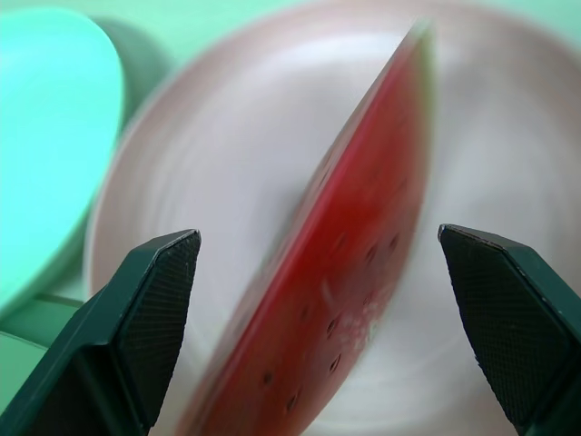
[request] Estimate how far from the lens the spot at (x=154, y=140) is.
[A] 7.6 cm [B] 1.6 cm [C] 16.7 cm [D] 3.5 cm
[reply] C
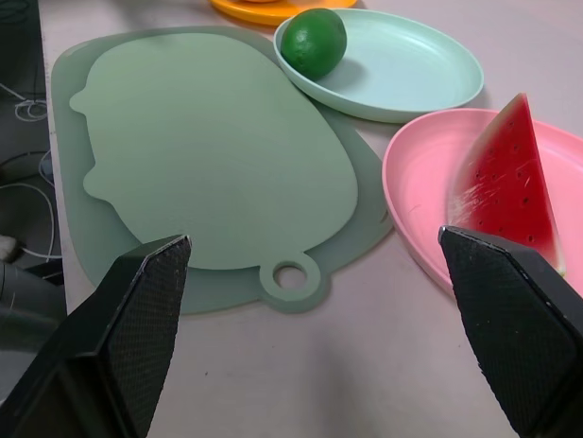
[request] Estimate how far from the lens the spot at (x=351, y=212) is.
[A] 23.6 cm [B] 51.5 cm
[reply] A
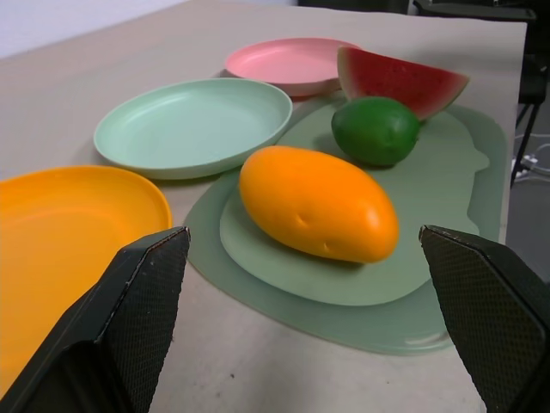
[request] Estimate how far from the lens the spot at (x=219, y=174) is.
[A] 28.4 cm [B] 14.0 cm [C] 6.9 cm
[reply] A
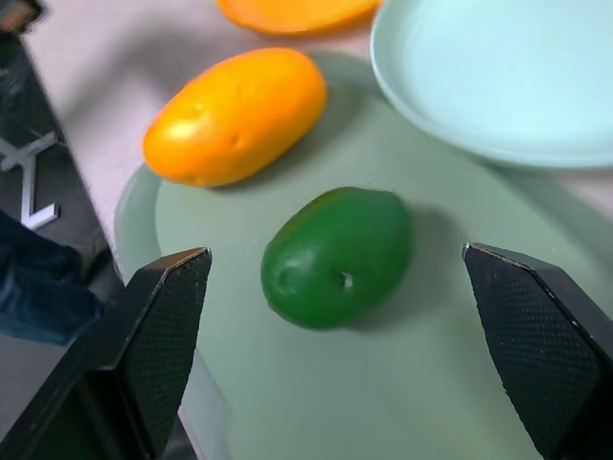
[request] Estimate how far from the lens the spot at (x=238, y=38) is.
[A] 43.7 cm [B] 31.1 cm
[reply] B
